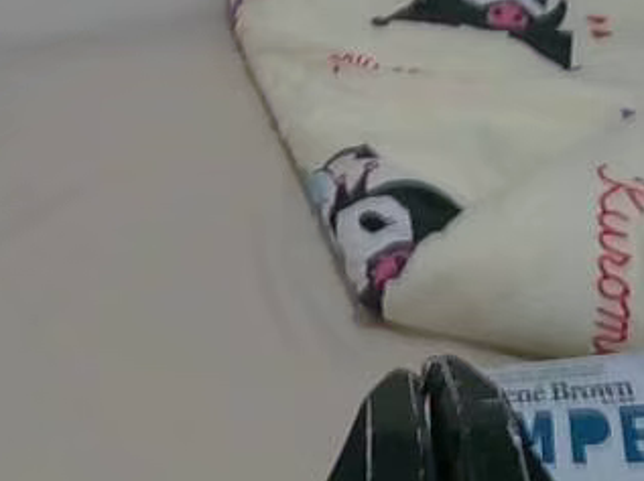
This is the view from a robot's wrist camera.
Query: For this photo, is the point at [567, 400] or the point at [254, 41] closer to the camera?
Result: The point at [567, 400]
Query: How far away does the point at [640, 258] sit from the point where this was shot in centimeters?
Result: 54.6 centimeters
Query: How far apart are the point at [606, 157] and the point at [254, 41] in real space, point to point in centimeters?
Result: 41.1 centimeters
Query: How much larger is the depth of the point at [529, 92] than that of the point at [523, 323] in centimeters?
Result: 20.8 centimeters
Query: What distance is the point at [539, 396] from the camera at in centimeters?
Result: 54.0 centimeters
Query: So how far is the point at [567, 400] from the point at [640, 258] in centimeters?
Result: 10.8 centimeters
